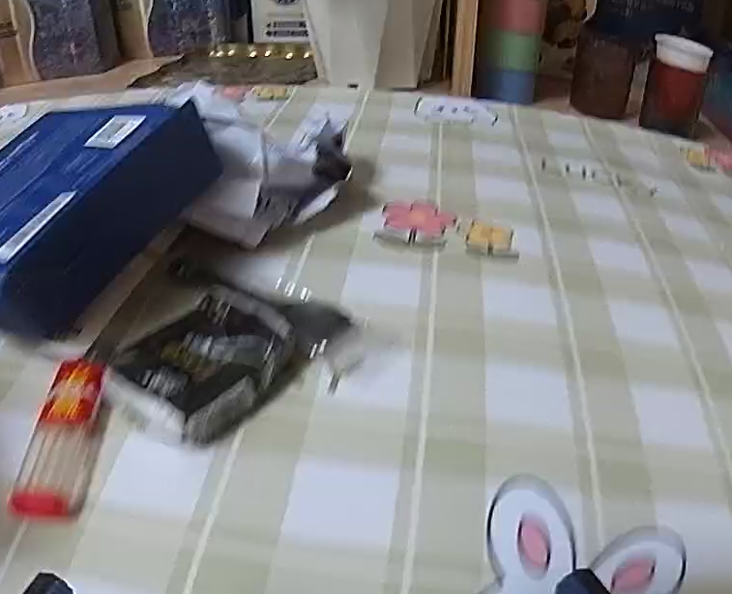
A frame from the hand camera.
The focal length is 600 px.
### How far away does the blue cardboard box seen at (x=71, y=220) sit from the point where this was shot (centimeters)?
21.0 cm.

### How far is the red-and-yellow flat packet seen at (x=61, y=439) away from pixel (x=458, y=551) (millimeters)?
My estimate is 147 mm.

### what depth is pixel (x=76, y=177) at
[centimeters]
I'd estimate 23.5 cm.

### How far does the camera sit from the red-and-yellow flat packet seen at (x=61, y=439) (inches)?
Maybe 7.6 in.

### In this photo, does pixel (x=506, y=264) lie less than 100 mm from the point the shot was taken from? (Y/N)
N

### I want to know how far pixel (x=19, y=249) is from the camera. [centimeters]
19.8 cm, roughly.

